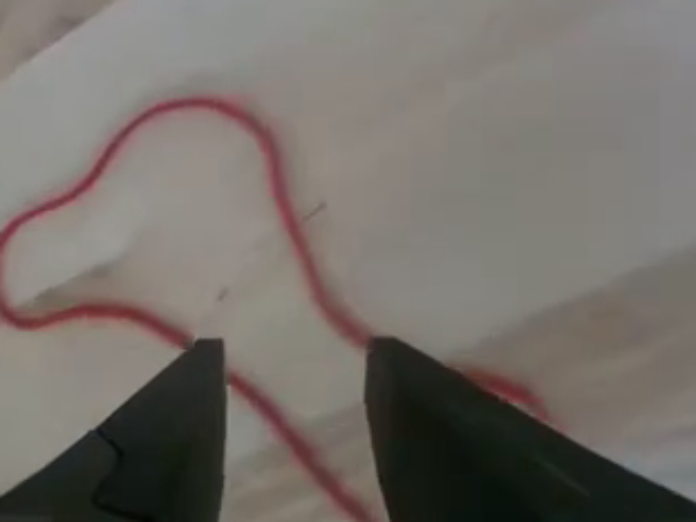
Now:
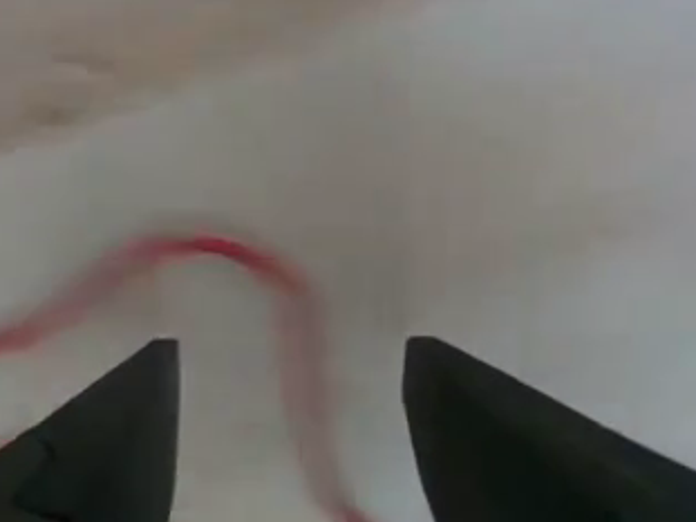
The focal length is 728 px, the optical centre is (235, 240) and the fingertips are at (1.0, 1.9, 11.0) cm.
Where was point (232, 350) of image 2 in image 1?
[225, 185]
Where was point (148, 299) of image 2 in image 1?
[160, 150]
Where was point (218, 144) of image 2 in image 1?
[189, 17]
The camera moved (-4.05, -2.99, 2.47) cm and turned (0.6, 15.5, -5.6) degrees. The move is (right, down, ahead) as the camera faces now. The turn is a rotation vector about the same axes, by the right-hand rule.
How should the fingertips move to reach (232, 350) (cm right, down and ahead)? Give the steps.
In image 1: (225, 185)
Lens distortion: small
Corrected for the turn = (225, 185) rotated by (-0.6, -15.5, 5.6) degrees = (28, 180)
Shift in x = 28 - 232 = -204 px
Pixels from centre = 28 - 235 = -207 px
Depth = (focal length × move right - pixels from centre × move ahead) / shift = (728 × (-4.05) - (-207) × 2.47) / (-204) = (-2948.4 - (-511.29)) / (-204) = -2437.11 / (-204) = 11.9 cm
Right of the camera = (x - centre x) × depth / focal length = (232 - 235) × 11.9 / 728 = 0.0 cm
Down from the camera = (y - centre y) × depth / focal length = (350 - 240) × 11.9 / 728 = 1.8 cm
From the fingertips = (right, down, depth) - fingertips = (0.0, 1.8, 11.9) - (1.0, 1.9, 11.0) = (-1.0, -0.1, 0.9) cm
If I closed now, would that point be between the fingertips? maybe
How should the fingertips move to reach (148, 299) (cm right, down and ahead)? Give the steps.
In image 1: (160, 150)
Lens distortion: small
Corrected for the turn = (160, 150) rotated by (-0.6, -15.5, 5.6) degrees = (-40, 135)
Shift in x = -40 - 148 = -188 px
Pixels from centre = -40 - 235 = -275 px
Depth = (focal length × move right - pixels from centre × move ahead) / shift = (728 × (-4.05) - (-275) × 2.47) / (-188) = (-2948.4 - (-679.25)) / (-188) = -2269.15 / (-188) = 12.1 cm
Right of the camera = (x - centre x) × depth / focal length = (148 - 235) × 12.1 / 728 = -1.4 cm
Down from the camera = (y - centre y) × depth / focal length = (299 - 240) × 12.1 / 728 = 1.0 cm
From the fingertips = (right, down, depth) - fingertips = (-1.4, 1.0, 12.1) - (1.0, 1.9, 11.0) = (-2.4, -0.9, 1.1) cm
If I closed now, would that point be between the fingertips? maybe
